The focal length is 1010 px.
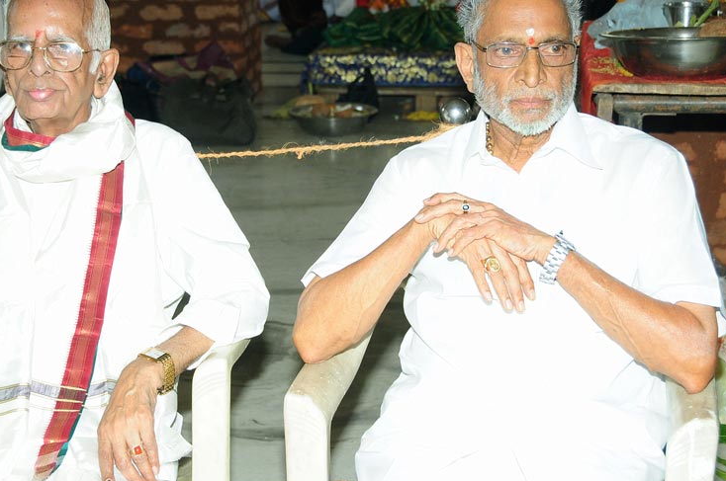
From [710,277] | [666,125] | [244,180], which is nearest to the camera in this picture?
[710,277]

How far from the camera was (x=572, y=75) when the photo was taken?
2.25 metres

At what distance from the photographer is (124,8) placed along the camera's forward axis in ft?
27.8

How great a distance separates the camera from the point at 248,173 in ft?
22.3

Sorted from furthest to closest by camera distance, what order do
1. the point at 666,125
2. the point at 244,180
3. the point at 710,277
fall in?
the point at 244,180 > the point at 666,125 > the point at 710,277

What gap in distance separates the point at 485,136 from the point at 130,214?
83 cm

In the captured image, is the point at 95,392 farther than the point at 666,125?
No

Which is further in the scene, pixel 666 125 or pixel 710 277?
pixel 666 125

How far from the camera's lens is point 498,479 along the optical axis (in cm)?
208

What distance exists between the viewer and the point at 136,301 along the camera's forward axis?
2.22 m

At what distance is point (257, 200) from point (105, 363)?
4.00m

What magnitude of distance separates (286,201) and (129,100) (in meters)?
1.72

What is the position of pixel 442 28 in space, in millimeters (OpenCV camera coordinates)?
(661, -1766, 8384)

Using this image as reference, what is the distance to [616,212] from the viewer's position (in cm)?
214

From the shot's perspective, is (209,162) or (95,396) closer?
(95,396)

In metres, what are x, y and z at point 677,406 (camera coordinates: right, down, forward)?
(0.60, 0.32, 1.98)

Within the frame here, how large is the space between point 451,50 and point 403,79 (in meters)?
0.45

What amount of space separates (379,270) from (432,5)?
6891 millimetres

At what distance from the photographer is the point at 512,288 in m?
2.06

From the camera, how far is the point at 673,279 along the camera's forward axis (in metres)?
2.03

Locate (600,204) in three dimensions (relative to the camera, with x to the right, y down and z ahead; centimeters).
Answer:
(50, -8, 215)

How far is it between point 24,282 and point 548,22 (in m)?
1.28

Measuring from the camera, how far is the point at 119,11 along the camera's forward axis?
335 inches
